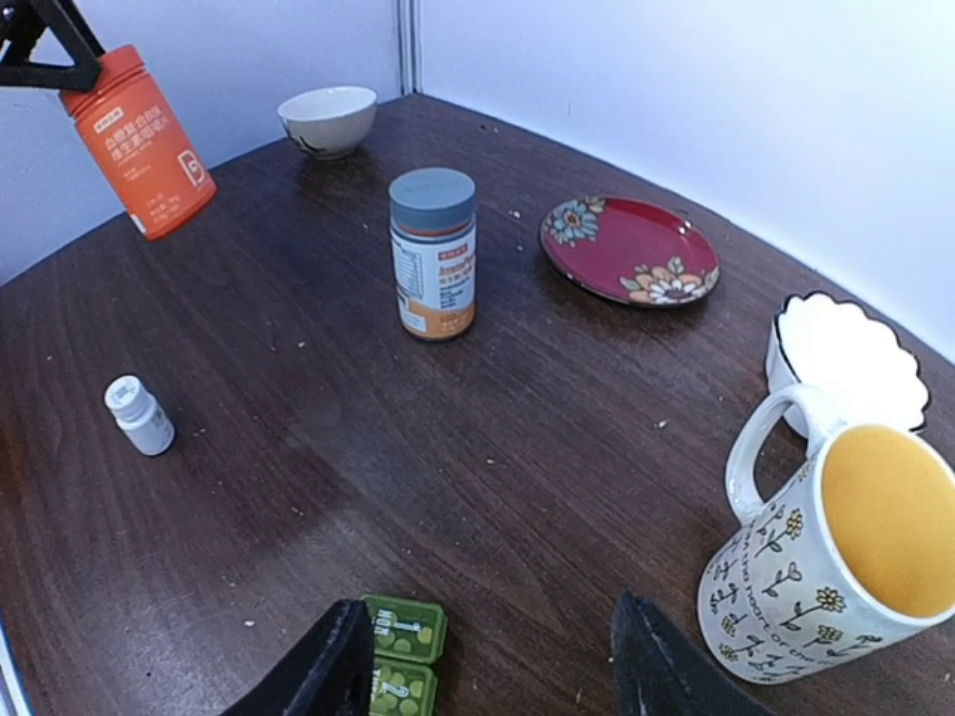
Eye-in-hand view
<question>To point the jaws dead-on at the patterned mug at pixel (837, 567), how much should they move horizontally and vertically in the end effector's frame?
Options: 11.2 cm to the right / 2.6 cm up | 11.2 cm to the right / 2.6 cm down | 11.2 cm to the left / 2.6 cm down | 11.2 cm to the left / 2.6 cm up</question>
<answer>11.2 cm to the right / 2.6 cm down</answer>
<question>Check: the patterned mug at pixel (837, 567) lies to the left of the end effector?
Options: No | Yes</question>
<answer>No</answer>
